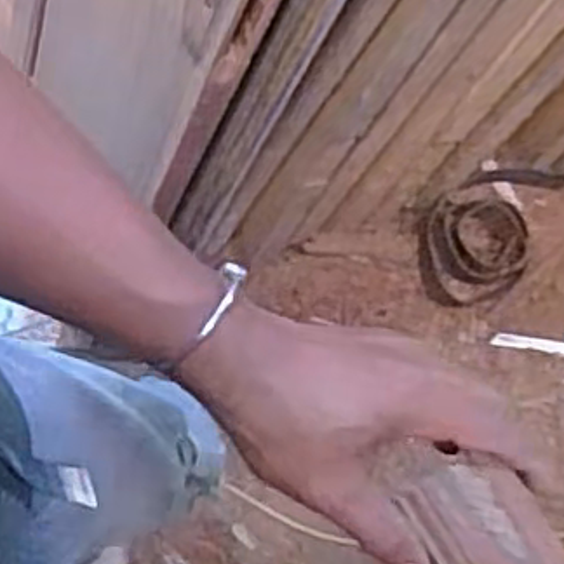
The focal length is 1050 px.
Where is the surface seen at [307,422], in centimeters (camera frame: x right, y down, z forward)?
(1.0, 5.8, 43.2)

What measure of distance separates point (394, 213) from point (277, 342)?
968mm

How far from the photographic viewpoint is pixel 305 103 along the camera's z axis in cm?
103.0

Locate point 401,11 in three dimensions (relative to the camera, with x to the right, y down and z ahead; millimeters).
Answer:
(100, -230, 918)

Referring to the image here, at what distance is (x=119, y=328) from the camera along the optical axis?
0.420m

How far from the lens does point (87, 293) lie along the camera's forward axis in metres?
0.409

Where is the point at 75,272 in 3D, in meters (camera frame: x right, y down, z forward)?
(-0.080, -0.004, 0.403)

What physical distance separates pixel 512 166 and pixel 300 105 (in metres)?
0.480

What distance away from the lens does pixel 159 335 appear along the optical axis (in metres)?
0.420

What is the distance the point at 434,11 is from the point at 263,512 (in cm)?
67.5

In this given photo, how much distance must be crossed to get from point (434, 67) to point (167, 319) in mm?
681

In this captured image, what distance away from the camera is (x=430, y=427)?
17.47 inches

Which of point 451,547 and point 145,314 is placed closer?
point 145,314

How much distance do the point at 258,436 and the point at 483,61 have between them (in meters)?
0.702

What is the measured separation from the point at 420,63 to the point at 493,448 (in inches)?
24.43

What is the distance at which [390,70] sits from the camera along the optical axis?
39.38 inches

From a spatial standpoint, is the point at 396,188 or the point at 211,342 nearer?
the point at 211,342

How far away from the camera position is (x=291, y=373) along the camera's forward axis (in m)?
0.440

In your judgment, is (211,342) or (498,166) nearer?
(211,342)

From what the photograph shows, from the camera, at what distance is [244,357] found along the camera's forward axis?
43.5 cm

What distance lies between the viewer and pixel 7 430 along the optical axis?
53.8 cm

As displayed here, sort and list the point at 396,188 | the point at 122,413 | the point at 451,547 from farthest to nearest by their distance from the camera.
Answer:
1. the point at 396,188
2. the point at 122,413
3. the point at 451,547

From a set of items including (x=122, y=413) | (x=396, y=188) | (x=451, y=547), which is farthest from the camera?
(x=396, y=188)
